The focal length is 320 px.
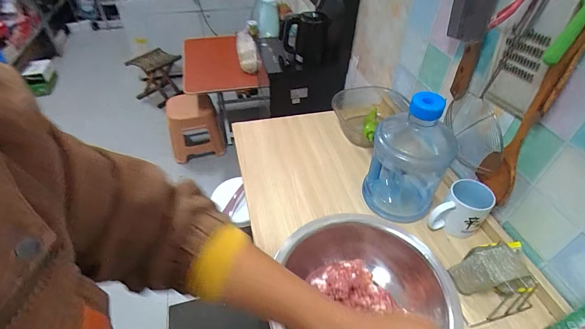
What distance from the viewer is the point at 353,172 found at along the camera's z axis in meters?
0.794

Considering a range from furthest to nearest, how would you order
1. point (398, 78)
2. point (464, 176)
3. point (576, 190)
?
point (398, 78), point (464, 176), point (576, 190)

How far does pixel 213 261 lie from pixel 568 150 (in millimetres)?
565

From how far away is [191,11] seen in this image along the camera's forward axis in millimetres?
2263

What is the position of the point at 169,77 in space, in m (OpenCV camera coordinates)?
(-0.907, -0.639, 2.322)

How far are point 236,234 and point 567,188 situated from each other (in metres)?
0.545

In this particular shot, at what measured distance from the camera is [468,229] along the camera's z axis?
641mm

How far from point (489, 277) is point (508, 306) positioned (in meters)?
0.084

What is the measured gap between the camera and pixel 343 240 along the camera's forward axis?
24.11 inches

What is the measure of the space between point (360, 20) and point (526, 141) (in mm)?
748

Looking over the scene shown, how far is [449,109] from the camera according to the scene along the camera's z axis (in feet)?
2.266

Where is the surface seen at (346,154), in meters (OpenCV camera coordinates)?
(0.142, -0.025, 0.827)

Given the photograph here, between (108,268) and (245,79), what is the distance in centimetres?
166.4

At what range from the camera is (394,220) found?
0.690 meters

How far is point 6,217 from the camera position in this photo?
0.142 m

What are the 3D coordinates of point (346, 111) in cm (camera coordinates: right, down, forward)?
(16.5, -16.3, 96.4)

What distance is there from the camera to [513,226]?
24.20 inches

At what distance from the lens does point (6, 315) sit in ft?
0.438

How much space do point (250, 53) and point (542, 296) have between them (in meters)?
1.496

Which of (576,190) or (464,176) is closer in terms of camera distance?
(576,190)

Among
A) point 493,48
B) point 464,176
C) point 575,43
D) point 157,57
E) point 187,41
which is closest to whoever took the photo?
point 575,43

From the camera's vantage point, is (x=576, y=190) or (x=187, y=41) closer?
(x=576, y=190)

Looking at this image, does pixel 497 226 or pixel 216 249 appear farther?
pixel 497 226
